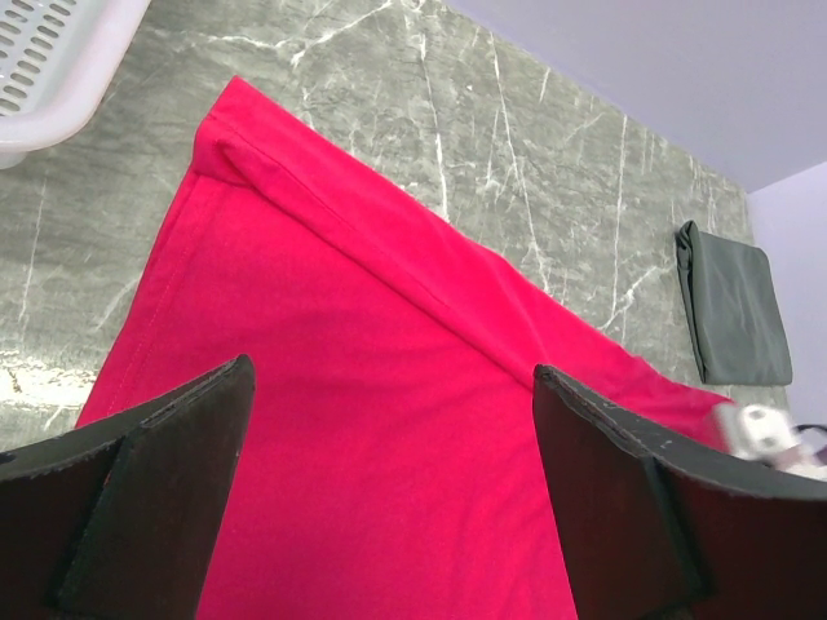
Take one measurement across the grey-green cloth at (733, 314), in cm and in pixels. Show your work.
Actual span ≈ 20.4 cm
Opposite edges: (718, 236), (747, 383)
Span in pixels = √((747 - 718)² + (383 - 236)²) = 150 px
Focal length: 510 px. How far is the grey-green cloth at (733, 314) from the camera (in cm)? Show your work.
Distance from the camera = focal length · actual span / span in pixels = 510 · 20.4 / 150 = 69.4 cm
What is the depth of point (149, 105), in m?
0.330
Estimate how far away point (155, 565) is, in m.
0.094
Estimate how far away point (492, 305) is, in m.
0.446
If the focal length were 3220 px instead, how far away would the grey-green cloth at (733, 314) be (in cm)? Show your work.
Distance from the camera = focal length · actual span / span in pixels = 3220 · 20.4 / 150 = 437.9 cm
